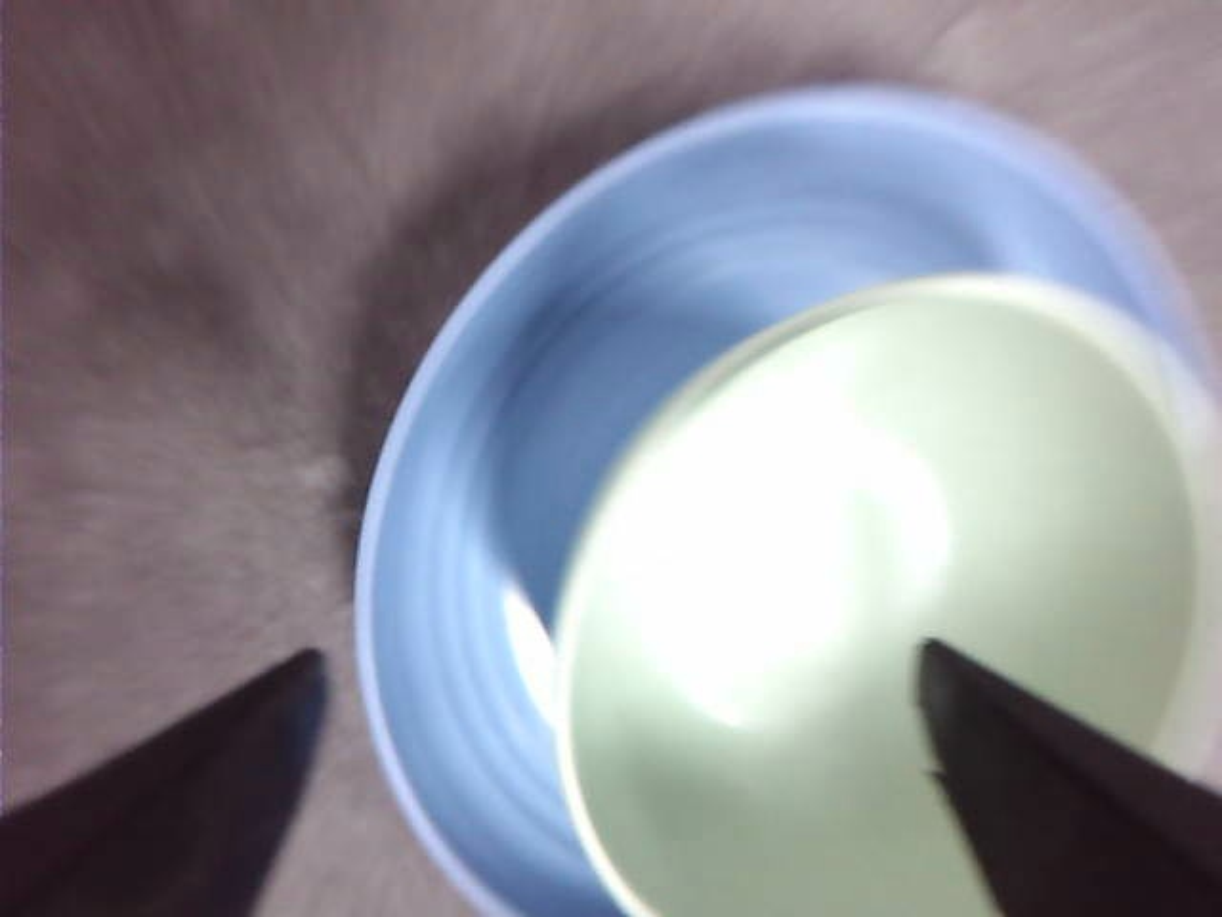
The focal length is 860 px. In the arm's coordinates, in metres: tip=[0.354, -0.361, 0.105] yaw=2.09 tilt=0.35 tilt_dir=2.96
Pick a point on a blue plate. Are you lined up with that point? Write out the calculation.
Blue plate: pixel (774, 205)
Going straight down, the gripper lands at: (581, 599)
Gap right in the picture ≈ 0.043 m
Gap up in the picture ≈ 0.077 m
Picture right, in the arm's axes = (cos(yaw), sin(yaw)) = (cos(2.09), sin(2.09)) = (-0.496, 0.868)
Picture up, in the arm's axes = (-sin(yaw), cos(yaw)) = (-0.868, -0.496)
Move = gap right × picture right + gap up × picture up = 0.043 × (-0.496, 0.868) + 0.077 × (-0.868, -0.496) = (-0.088, -0.001) m
Goal = tip + move = (0.354, -0.361) + (-0.088, -0.001) = (0.266, -0.362) m
Length of the move = √((-0.088)² + (-0.001)²) = 0.088 m
Lined up (within 0.02 m)? 0.088 ≥ 0.02, so no
